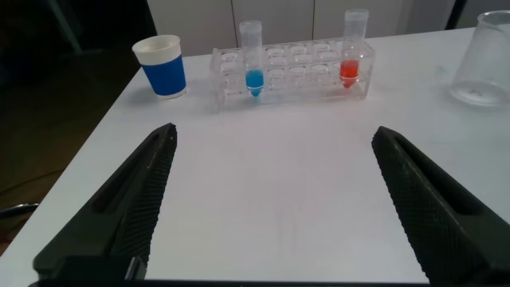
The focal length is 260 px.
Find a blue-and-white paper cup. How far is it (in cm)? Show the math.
Pixel: (162, 68)
Edges: (155, 36), (163, 97)
Apparent size = √((163 − 155)² + (97 − 36)²) = 62 px
Real size ≈ 10.6 cm
Depth = focal length × real size ÷ apparent size = 260 × 10.6 ÷ 62 = 44.5 cm
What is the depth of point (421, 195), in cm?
8.2
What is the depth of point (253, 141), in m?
0.35
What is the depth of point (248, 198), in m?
0.28
